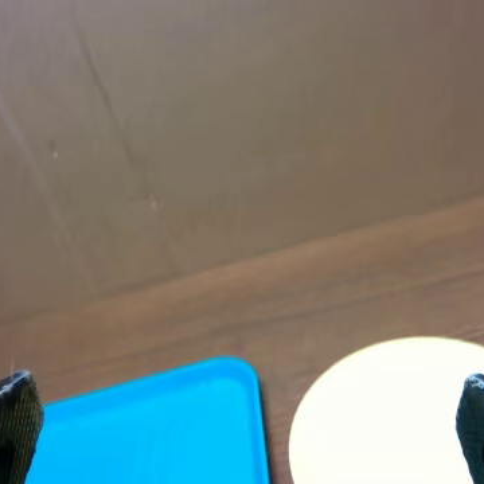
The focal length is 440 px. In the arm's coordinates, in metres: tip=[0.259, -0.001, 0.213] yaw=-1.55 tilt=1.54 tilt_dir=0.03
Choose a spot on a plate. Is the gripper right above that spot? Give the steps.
Plate: pixel (399, 402)
Spot straight below the gripper: below the picture
Gap right in the picture ≈ 0.057 m
Gap up in the picture ≈ 0.179 m
Picture right, in the arm's axes = (cos(yaw), sin(yaw)) = (cos(-1.55), sin(-1.55)) = (0.021, -1.000)
Picture up, in the arm's axes = (-sin(yaw), cos(yaw)) = (1.000, 0.021)
Move = gap right · picture right + gap up · picture up = 0.057 · (0.021, -1.000) + 0.179 · (1.000, 0.021) = (0.180, -0.053) m
Target = tip + move = (0.259, -0.001) + (0.180, -0.053) = (0.439, -0.054) m
Distance to move = √(0.180² + (-0.053)²) = 0.188 m
Lined up (within 0.02 m)? 0.188 ≥ 0.02, so no
